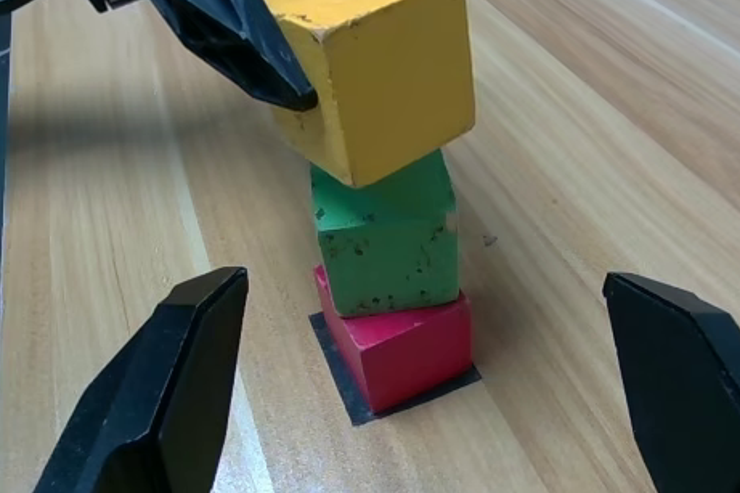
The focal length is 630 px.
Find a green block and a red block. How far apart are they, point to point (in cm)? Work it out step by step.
Green block: at (387, 233), depth ~ 17.8 cm
Red block: at (398, 354), depth ~ 20.4 cm
Difference across the image ~ 3.8 cm
Depth difference = 20.4 - 17.8 = 2.6 cm
Distance = sqrt(difference across the image**2 + depth difference**2) = sqrt(3.8**2 + 2.6**2) = 4.6 cm
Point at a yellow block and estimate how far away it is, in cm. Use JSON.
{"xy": [373, 28], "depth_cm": 13.8}
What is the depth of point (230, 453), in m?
0.217
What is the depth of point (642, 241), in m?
0.262
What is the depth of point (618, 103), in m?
0.327
